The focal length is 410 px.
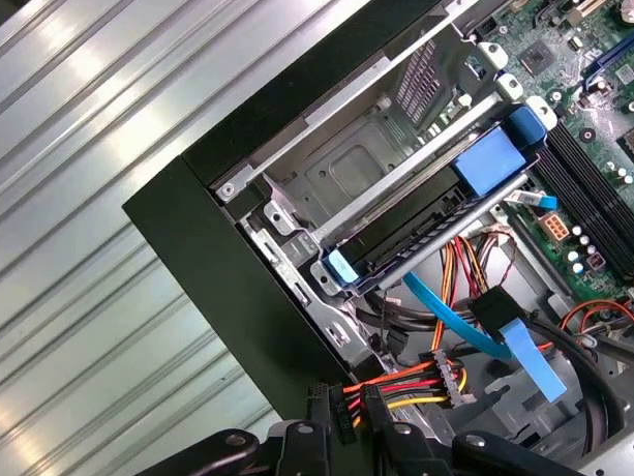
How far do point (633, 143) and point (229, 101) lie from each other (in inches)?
12.88

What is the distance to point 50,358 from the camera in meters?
0.368

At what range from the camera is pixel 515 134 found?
0.607ft

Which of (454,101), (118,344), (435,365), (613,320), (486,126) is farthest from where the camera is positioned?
(118,344)

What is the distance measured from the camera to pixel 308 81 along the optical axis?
174mm

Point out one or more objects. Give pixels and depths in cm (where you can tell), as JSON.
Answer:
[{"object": "plug", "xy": [345, 415], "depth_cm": 16.6}, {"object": "blue latch", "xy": [489, 155], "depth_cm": 18.4}, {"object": "light-blue flat data cable", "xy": [453, 320]}]

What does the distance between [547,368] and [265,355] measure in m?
0.109

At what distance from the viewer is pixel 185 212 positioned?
178mm

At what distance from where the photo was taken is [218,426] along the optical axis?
35.7cm

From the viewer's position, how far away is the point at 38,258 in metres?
0.369

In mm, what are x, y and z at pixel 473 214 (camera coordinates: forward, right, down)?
(196, 75, -11)

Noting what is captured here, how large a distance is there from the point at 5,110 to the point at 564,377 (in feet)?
1.661

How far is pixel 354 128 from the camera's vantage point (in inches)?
13.46

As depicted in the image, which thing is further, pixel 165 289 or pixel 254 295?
pixel 165 289

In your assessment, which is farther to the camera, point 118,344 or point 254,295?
point 118,344

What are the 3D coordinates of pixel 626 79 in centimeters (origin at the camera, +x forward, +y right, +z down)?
(31.4, 24.0, -12.3)

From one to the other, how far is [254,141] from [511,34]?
25.8cm

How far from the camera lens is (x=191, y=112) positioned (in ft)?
1.176
